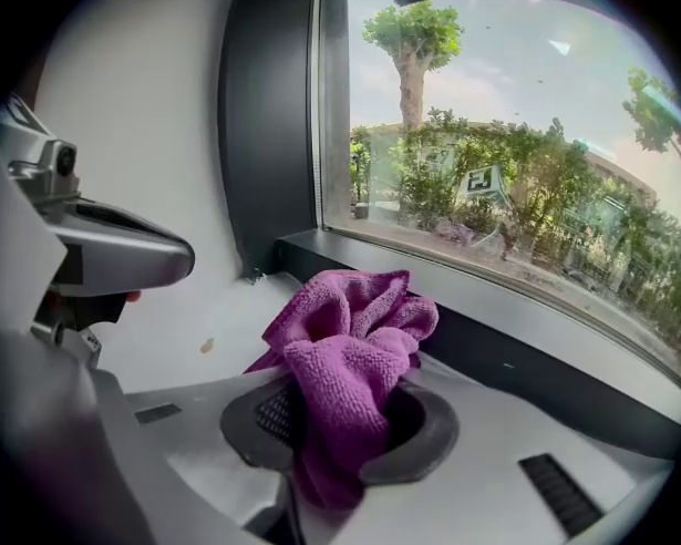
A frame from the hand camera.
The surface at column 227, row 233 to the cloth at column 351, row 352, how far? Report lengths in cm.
23.3
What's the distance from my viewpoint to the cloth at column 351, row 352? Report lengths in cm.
6.8
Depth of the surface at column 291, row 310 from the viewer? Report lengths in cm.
8.6
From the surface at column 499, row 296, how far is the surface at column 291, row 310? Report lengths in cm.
15.5
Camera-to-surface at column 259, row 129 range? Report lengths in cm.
15.0
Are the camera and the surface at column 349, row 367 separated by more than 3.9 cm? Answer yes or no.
Yes
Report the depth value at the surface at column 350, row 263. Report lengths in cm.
15.5
